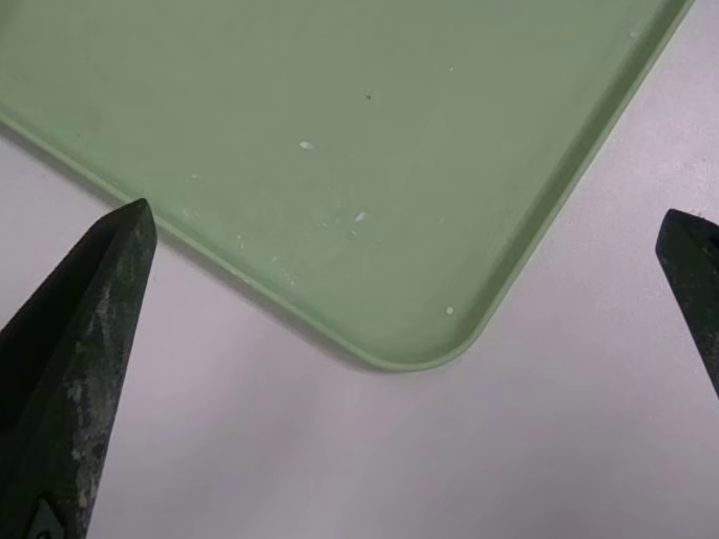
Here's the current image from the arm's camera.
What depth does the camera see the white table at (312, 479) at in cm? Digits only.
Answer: 27.3
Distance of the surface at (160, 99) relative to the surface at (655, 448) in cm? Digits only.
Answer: 24.4
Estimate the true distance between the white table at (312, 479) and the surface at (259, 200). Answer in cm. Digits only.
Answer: 11.4
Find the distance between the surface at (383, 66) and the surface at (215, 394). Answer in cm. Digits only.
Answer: 14.9
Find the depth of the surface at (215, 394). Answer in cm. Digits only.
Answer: 27.4
